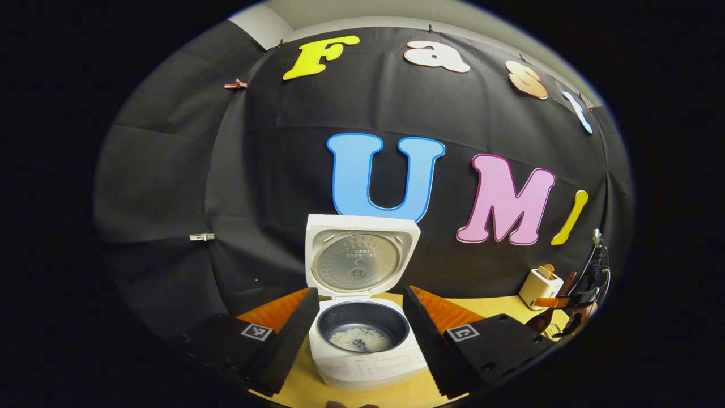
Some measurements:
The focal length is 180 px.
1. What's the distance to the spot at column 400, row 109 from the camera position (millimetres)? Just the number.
452
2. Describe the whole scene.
A fisheye view shows an open white appliance with a dark inner pot on a light wooden table, between two gripper jaws. Behind it hangs a black cloth decorated with large colorful letters. A small pale object and some dark items sit on the right side of the table.
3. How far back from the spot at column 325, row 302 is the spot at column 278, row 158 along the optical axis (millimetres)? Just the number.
159
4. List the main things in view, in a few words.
Rice cooker, colorful letters, black cloth, gripper jaws, table
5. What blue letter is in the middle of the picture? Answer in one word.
U
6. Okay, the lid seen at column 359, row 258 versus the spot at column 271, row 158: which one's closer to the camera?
lid seen at column 359, row 258
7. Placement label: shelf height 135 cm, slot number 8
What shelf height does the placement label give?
The label gives a shelf height of 135 cm.
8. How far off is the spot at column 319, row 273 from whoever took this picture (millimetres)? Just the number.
382
